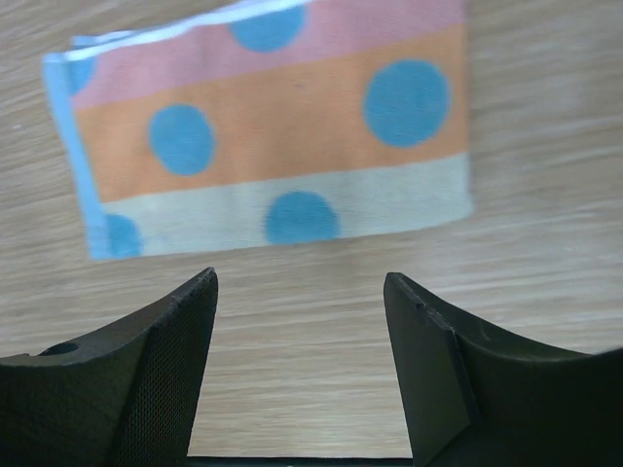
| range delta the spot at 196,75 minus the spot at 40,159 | -5 cm |
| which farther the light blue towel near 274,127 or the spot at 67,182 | The spot at 67,182 |
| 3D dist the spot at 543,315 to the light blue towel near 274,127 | 20 cm |
